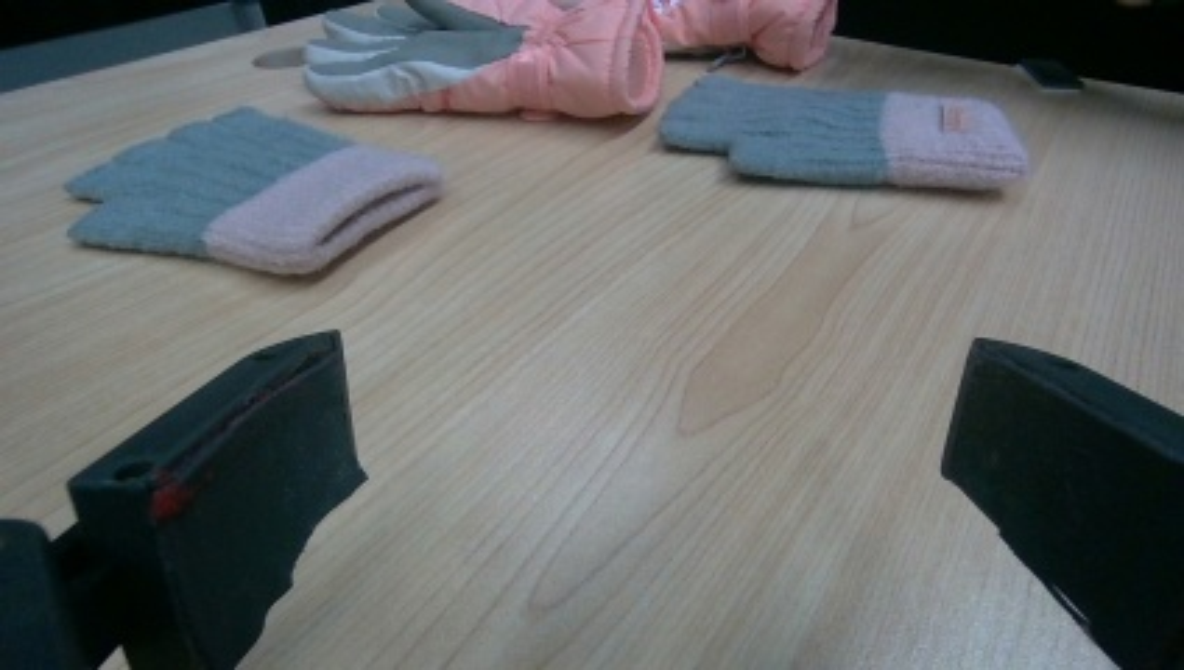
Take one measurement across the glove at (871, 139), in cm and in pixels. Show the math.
True size ≈ 15.2 cm
Endpoints: (663, 120), (1022, 153)
Size in pixels = √((1022 - 663)² + (153 - 120)²) = 361 px
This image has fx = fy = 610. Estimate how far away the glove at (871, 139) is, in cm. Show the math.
Distance = focal length × true size / size in pixels = 610 × 15.2 / 361 = 25.7 cm
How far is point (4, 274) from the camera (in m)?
0.222
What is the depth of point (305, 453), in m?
0.077
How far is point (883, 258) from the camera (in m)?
0.220
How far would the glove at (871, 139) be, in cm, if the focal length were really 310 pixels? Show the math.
Distance = focal length × true size / size in pixels = 310 × 15.2 / 361 = 13.1 cm
